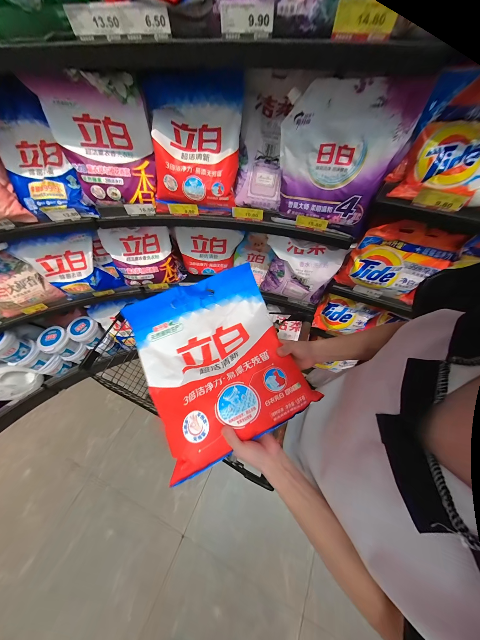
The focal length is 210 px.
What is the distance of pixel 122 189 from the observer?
635mm

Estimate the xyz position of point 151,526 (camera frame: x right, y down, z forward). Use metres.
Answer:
(-0.463, 1.084, 1.102)

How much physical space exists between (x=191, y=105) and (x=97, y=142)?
278 millimetres

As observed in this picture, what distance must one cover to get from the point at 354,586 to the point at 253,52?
0.847 meters

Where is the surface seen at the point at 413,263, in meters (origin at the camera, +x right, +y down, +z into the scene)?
(0.508, -0.166, 0.614)

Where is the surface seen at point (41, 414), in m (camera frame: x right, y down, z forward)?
(-1.243, 0.594, 1.315)

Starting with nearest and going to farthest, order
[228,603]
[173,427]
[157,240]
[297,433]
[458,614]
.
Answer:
1. [458,614]
2. [173,427]
3. [297,433]
4. [157,240]
5. [228,603]

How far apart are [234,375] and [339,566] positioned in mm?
280

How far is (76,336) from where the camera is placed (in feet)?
3.865

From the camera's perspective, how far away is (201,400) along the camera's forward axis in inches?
14.20

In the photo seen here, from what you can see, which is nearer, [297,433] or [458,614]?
[458,614]

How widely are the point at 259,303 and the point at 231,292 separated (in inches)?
2.85

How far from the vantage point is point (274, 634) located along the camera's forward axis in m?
0.913

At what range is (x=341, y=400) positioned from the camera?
348mm

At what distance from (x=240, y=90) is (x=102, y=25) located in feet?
0.914

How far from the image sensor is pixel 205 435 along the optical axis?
339 mm

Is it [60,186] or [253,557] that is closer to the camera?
[60,186]

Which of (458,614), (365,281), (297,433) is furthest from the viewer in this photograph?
(365,281)

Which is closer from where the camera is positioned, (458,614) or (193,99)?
(458,614)

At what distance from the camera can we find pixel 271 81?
1.632 ft

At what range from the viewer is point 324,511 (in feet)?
1.006

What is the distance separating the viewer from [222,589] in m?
0.979

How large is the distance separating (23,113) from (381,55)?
871 mm
